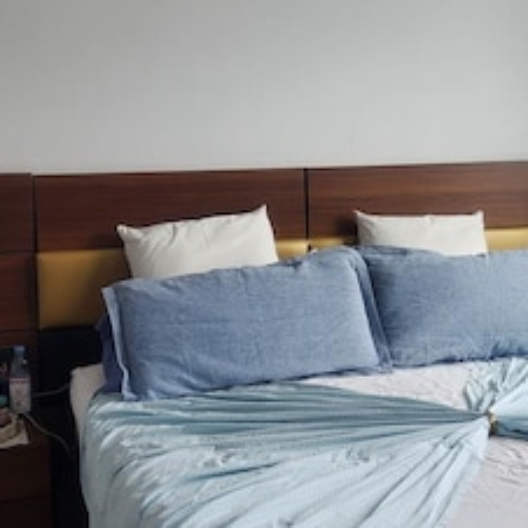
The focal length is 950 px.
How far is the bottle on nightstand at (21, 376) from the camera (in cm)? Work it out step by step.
Opposite edges: (17, 345), (20, 416)
Actual size ≈ 22.6 cm
Size in the image = sqrt((20 - 17)^2 + (416 - 345)^2) = 71 px
Depth = focal length * actual size / size in the image = 950 * 22.6 / 71 = 302.4 cm
